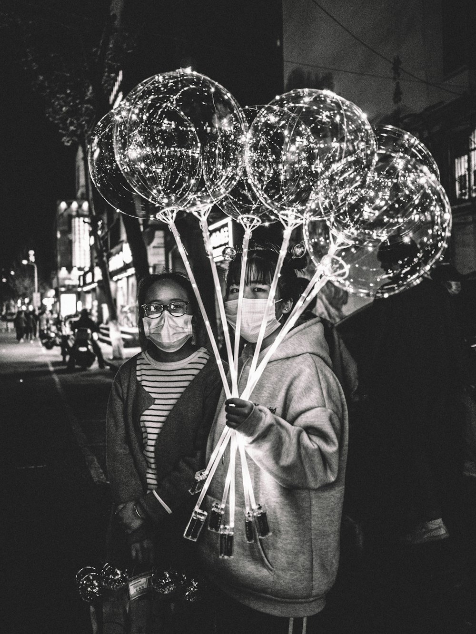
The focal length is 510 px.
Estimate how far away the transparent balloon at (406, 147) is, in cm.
231.4
